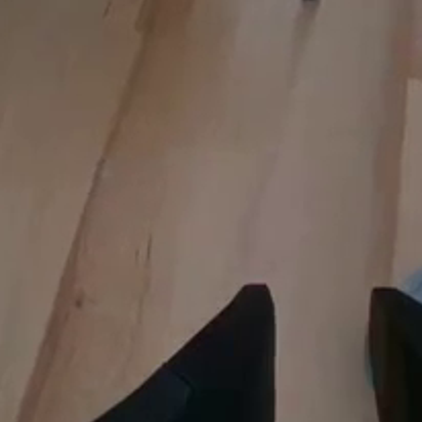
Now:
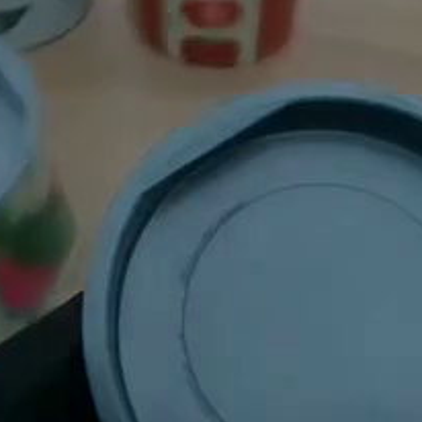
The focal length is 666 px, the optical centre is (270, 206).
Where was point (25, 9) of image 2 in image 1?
out of view
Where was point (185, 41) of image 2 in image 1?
out of view
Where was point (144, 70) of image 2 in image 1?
out of view
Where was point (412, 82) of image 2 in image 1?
out of view
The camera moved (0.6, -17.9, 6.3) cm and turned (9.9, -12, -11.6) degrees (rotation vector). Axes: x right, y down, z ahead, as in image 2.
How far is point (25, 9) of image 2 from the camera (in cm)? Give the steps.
In image 1: out of view, so can't triangulate
Depth by eye ~ 21.7 cm
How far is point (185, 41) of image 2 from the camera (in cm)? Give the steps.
In image 1: out of view, so can't triangulate
Depth by eye ~ 22.5 cm
